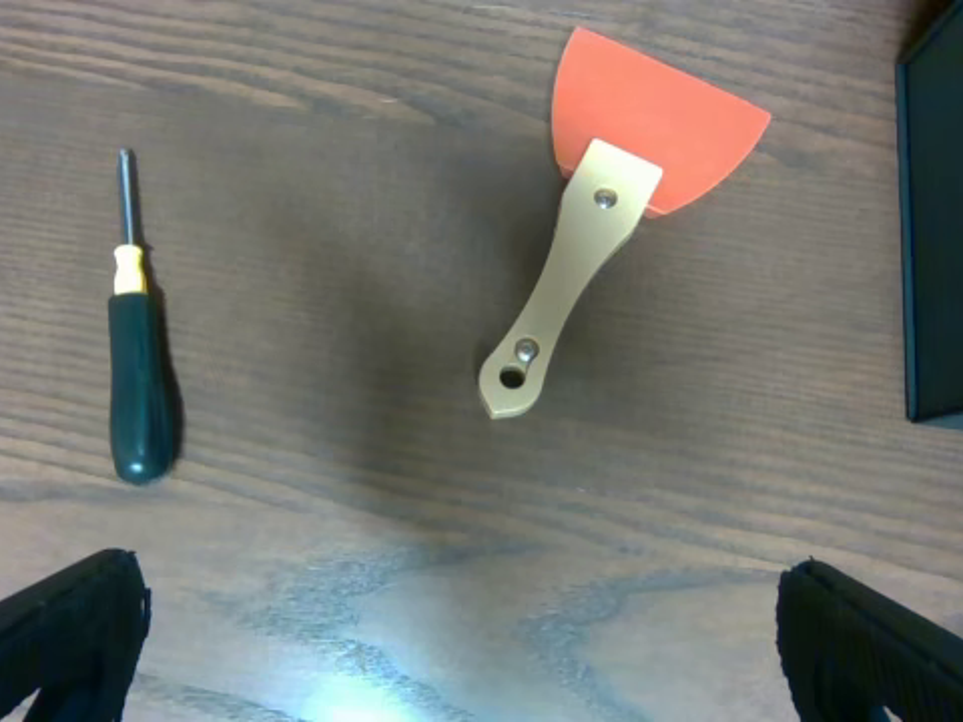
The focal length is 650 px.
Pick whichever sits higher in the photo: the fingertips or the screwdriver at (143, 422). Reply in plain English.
The screwdriver at (143, 422) is higher in the photo.
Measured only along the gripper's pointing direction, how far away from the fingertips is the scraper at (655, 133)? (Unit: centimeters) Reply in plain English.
The forward distance from the fingertips along the gripper's axis to the scraper at (655, 133) is 23.5 cm.
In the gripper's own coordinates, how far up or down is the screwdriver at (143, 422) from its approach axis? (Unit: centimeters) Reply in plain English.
The TCP, moving up or down in the tool frame to center on the screwdriver at (143, 422), needs to go 5.8 cm down.
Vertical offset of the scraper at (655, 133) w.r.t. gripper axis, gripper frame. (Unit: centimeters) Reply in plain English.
To bring the jaws onto the scraper at (655, 133) vertically in the wrist view, the gripper should travel 3.6 cm up.
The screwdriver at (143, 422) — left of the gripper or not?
yes
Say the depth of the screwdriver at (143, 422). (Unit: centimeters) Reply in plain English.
The screwdriver at (143, 422) lies at roughly 24.9 cm from the camera.
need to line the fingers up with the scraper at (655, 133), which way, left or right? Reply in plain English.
With the gripper as reference, the scraper at (655, 133) sits to the right.
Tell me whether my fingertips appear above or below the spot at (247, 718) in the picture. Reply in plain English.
In the picture, the fingertips are above the spot at (247, 718).
